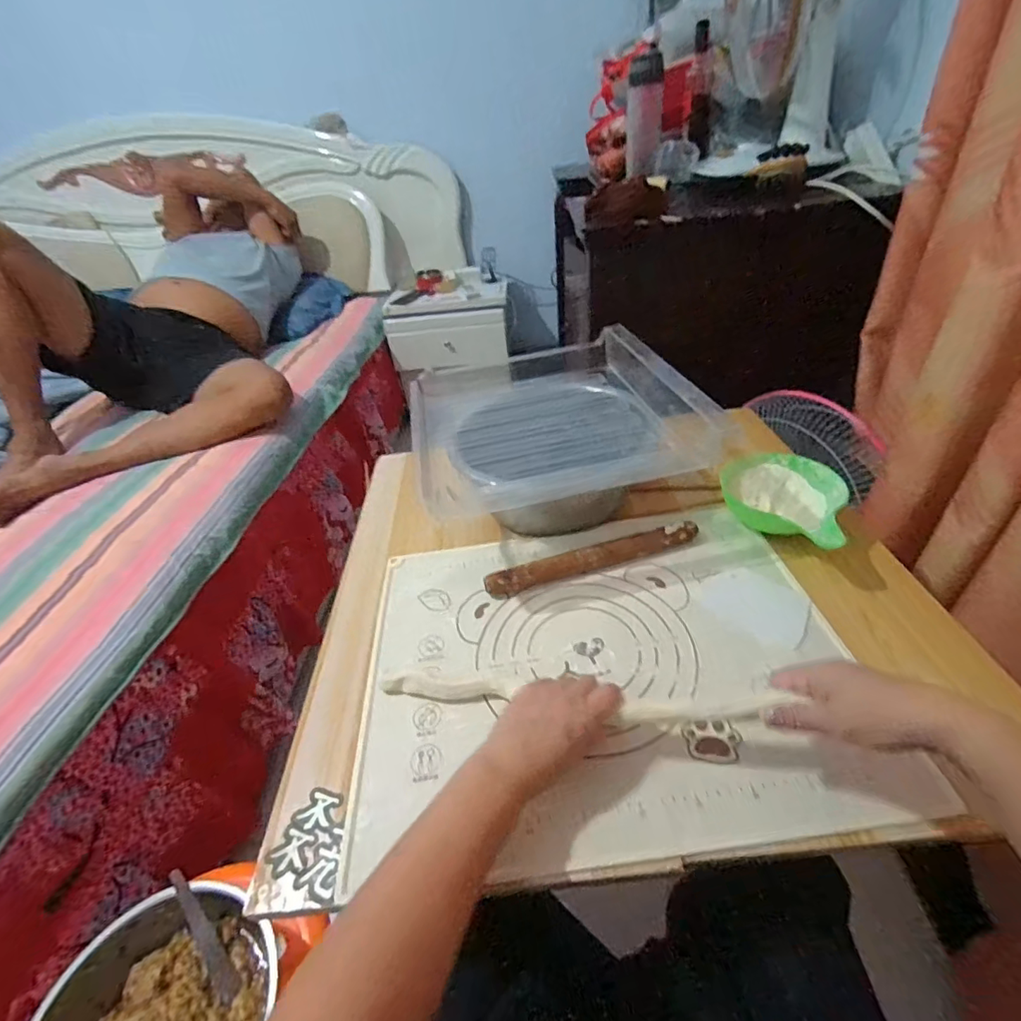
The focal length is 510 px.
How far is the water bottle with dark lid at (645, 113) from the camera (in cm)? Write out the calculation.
Endpoints: (650, 47), (641, 178)
Real size ≈ 29.3 cm
Apparent size = √((650 − 641)² + (178 − 47)²) = 131 px
Depth = focal length × real size ÷ apparent size = 510 × 29.3 ÷ 131 = 114.1 cm
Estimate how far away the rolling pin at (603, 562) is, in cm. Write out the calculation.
Endpoints: (485, 589), (698, 528)
Real size ≈ 28.2 cm
Apparent size = √((698 − 485)² + (589 − 528)²) = 222 px
Depth = focal length × real size ÷ apparent size = 510 × 28.2 ÷ 222 = 64.8 cm
